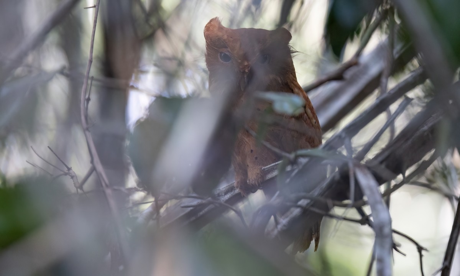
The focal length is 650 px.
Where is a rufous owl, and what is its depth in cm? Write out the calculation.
Pixel: (250, 76)
Opposite edges: (239, 28), (305, 249)
Apparent size = sqrt((305 - 239)^2 + (249 - 28)^2) = 231 px
True size ≈ 19.2 cm
Depth = focal length * true size / apparent size = 650 * 19.2 / 231 = 54.0 cm
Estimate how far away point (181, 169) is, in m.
0.481
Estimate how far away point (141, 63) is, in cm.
73.8
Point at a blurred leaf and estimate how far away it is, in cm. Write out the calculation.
Pixel: (152, 138)
Opposite edges: (140, 183), (166, 98)
Apparent size = sqrt((166 - 140)^2 + (183 - 98)^2) = 89 px
True size ≈ 6.4 cm
Depth = focal length * true size / apparent size = 650 * 6.4 / 89 = 46.7 cm
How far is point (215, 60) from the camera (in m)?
0.574
